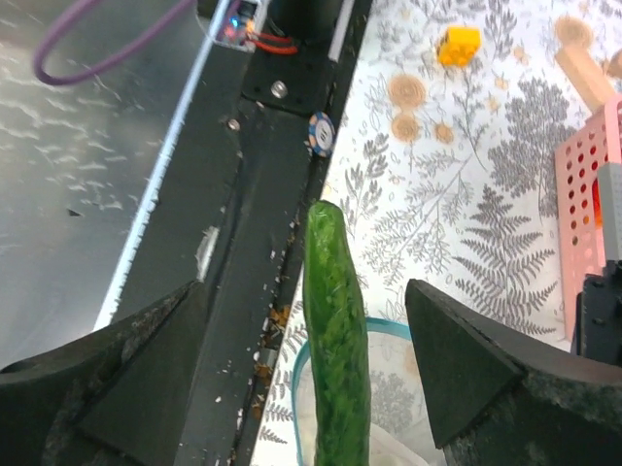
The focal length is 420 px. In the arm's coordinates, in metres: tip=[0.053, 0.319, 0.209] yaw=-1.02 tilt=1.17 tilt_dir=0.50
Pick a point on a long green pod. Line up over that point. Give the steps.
Long green pod: pixel (332, 300)
Where the gripper would land: (277, 330)
Gap right in the image ≈ 0.014 m
Gap up in the image ≈ 0.001 m
Image right, in the arm's axes = (cos(yaw), sin(yaw)) = (cos(-1.02), sin(-1.02)) = (0.523, -0.852)
Image up, in the arm's axes = (-sin(yaw), cos(yaw)) = (0.852, 0.523)
Move = gap right × image right + gap up × image up = 0.014 × (0.523, -0.852) + 0.001 × (0.852, 0.523) = (0.008, -0.011) m
Goal = tip + move = (0.053, 0.319) + (0.008, -0.011) = (0.061, 0.308) m
Distance to move = √(0.008² + (-0.011)²) = 0.014 m
Lined up already (within 0.02 m)? 0.014 < 0.02, so yes
